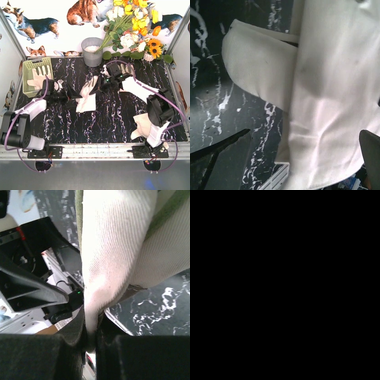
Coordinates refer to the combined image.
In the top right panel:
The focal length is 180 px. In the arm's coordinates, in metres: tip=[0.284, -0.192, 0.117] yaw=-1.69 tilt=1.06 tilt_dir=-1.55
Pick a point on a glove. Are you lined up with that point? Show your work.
Glove: pixel (346, 91)
Where the gripper would land if lowered vertically: (305, 132)
Gap right in the image ~ 0.038 m
Gap up in the image ~ 0.026 m
Image right, in the arm's axes = (cos(yaw), sin(yaw)) = (cos(-1.69), sin(-1.69)) = (-0.119, -0.993)
Image up, in the arm's axes = (-sin(yaw), cos(yaw)) = (0.993, -0.119)
Move = gap right * image right + gap up * image up = 0.038 * (-0.119, -0.993) + 0.026 * (0.993, -0.119) = (0.021, -0.041) m
Goal = tip + move = (0.284, -0.192) + (0.021, -0.041) = (0.305, -0.233) m
Length of the move = sqrt(0.021**2 + (-0.041)**2) = 0.046 m
Lined up (within 0.02 m)? 0.046 >= 0.02, so no
